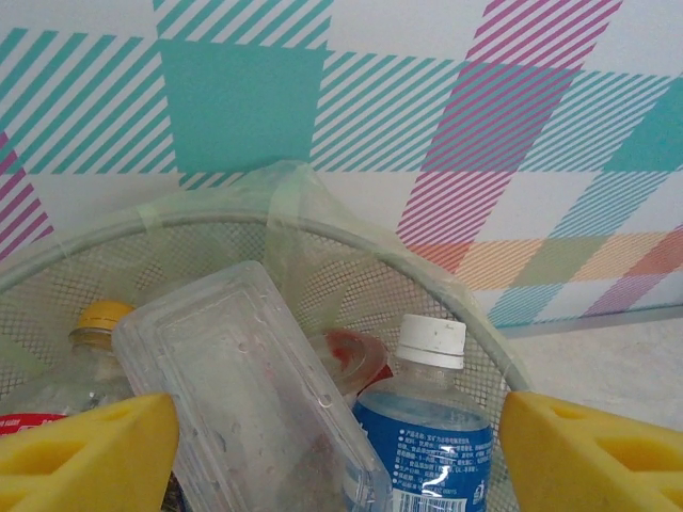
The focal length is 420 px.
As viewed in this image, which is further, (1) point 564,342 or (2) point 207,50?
(1) point 564,342

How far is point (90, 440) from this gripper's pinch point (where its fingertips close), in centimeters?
4.8

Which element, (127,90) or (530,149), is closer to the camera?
(127,90)

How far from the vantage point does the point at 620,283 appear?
554 millimetres

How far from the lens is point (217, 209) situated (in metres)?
0.217

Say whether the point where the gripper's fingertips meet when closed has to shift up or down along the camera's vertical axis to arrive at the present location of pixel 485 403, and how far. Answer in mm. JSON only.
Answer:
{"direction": "down", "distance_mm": 35}

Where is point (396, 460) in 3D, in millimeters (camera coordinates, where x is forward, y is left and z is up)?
(167, -24, -81)

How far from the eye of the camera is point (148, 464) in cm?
8.0

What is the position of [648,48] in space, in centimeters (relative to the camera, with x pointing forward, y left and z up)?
(27.5, -20.7, 13.8)

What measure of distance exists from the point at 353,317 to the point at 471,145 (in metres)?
0.160

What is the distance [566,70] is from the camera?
27.5cm

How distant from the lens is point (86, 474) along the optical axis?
0.061 m

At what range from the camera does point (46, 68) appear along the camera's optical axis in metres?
0.209

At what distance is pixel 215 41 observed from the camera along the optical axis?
21.6 centimetres

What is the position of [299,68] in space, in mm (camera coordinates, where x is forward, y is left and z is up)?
(237, 20, 107)

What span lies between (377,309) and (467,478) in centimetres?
9.8

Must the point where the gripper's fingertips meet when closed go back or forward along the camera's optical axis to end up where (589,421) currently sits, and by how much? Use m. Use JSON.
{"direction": "back", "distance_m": 0.019}

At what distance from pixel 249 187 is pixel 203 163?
0.116 ft

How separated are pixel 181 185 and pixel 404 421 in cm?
20.9

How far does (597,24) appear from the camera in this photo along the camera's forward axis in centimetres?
25.3

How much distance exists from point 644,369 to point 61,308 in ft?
2.158

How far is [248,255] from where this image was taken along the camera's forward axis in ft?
0.761

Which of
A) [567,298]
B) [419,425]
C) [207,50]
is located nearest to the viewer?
[419,425]

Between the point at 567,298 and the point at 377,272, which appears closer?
the point at 377,272

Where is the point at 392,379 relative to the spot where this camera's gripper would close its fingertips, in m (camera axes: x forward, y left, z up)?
(0.108, -0.026, -0.023)

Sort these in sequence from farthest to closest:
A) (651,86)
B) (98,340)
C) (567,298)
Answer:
(567,298), (651,86), (98,340)

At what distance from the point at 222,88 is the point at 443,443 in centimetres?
21.3
